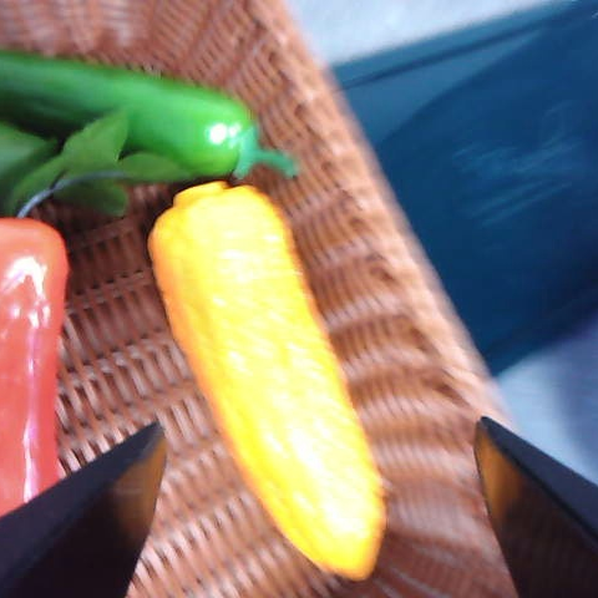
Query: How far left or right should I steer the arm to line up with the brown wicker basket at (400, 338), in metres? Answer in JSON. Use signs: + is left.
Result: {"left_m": -0.026}
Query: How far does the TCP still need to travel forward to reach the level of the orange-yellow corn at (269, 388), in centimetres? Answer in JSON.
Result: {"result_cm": 5.4}
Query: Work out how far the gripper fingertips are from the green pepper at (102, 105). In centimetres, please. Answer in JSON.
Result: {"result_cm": 13.9}
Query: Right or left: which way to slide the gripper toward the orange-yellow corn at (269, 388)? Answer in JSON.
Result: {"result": "left"}
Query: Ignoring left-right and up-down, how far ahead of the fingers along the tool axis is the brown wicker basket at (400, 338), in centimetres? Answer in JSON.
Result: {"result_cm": 7.6}
